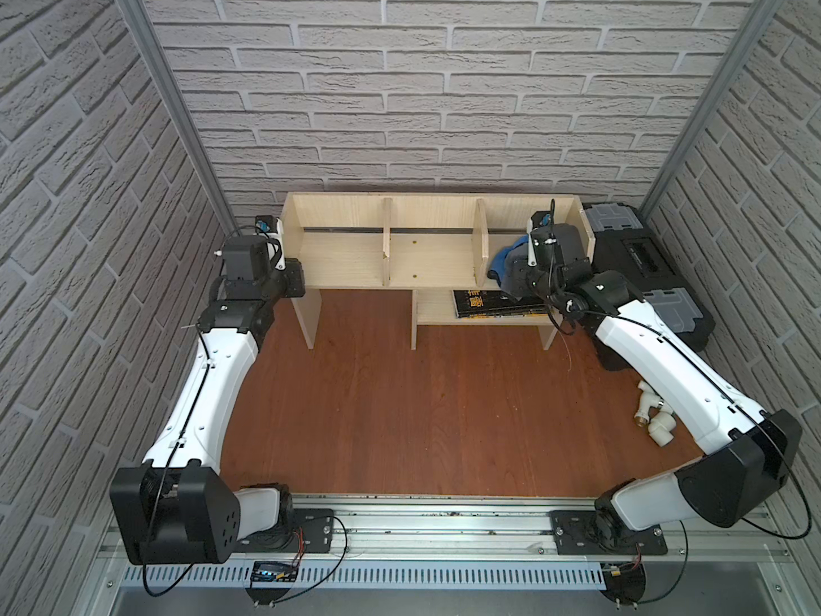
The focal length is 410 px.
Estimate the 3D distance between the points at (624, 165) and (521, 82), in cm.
37.9
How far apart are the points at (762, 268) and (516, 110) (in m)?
0.59
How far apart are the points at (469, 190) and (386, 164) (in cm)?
23.6
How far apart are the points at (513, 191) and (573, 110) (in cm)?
24.7
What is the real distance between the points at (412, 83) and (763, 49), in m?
0.69
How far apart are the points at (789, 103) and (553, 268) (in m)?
0.58
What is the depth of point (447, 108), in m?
0.95
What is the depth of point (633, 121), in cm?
97.6
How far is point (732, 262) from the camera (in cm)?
86.2
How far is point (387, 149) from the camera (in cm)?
104.0
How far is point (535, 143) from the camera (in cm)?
102.3
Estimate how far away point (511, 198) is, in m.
0.81
